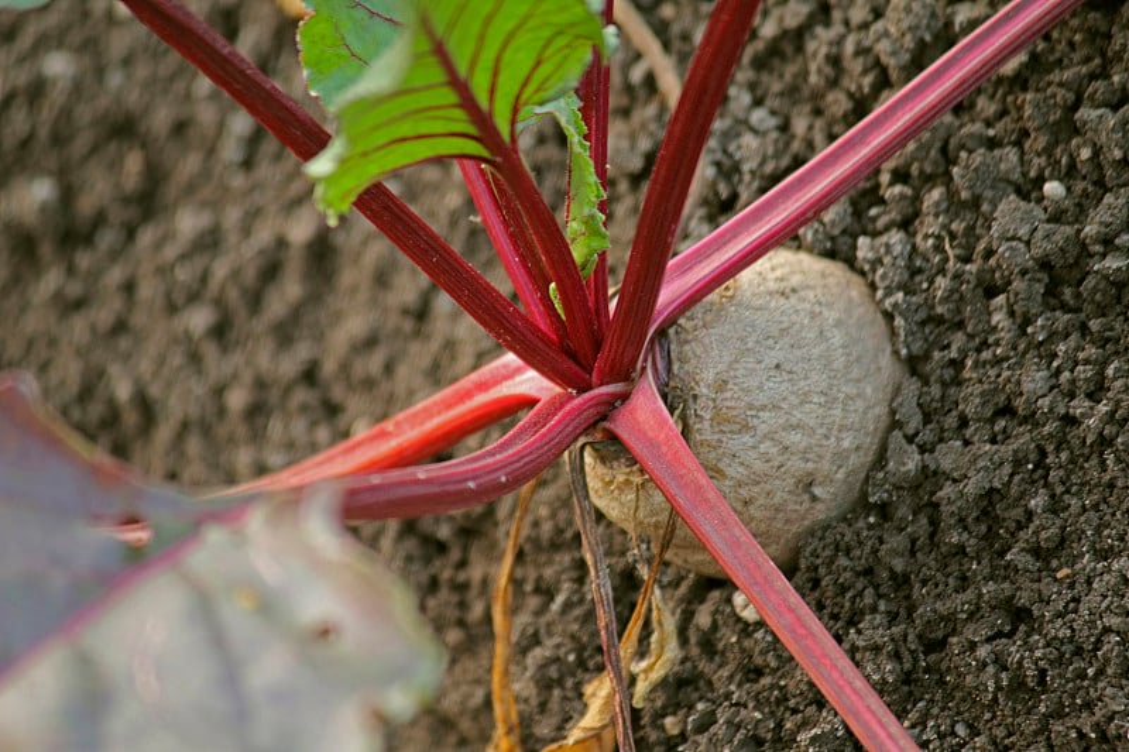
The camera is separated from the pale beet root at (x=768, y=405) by 386 mm.
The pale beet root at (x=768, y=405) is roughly 78 mm across.
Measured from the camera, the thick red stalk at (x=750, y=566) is 337 mm away.
